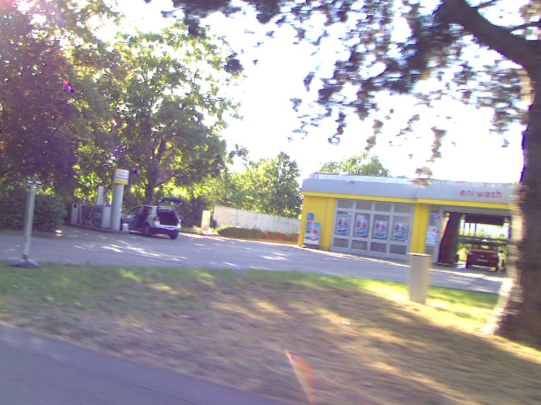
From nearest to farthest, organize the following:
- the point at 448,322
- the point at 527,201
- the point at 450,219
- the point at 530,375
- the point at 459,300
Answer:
the point at 530,375 → the point at 527,201 → the point at 448,322 → the point at 459,300 → the point at 450,219

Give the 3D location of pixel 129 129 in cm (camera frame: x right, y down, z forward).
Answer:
(-818, -414, 3221)

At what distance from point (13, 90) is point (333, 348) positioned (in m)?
13.6

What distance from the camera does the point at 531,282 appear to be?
839 centimetres

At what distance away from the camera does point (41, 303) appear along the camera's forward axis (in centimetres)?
708

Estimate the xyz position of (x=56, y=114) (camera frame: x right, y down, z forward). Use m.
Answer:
(-8.18, -3.28, 20.77)

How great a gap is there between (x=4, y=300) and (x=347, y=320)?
5.01 metres

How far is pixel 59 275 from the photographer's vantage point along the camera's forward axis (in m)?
10.1

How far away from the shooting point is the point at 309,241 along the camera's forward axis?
33297mm

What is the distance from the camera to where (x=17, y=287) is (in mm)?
8062

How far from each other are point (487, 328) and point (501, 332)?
0.55m

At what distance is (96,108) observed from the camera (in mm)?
24704

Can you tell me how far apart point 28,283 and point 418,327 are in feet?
19.9

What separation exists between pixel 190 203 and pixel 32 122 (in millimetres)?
26494

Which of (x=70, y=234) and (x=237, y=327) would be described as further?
(x=70, y=234)

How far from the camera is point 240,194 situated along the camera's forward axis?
50962 millimetres

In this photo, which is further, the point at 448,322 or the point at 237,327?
the point at 448,322

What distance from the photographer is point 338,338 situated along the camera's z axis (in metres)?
7.57

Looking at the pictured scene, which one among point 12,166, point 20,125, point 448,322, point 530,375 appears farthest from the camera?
point 20,125

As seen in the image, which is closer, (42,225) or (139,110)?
(42,225)

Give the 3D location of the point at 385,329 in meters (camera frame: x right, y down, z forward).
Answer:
(1.65, 1.80, 8.56)

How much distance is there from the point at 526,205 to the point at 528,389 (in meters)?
3.02

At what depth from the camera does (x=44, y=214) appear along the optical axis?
19.0 metres
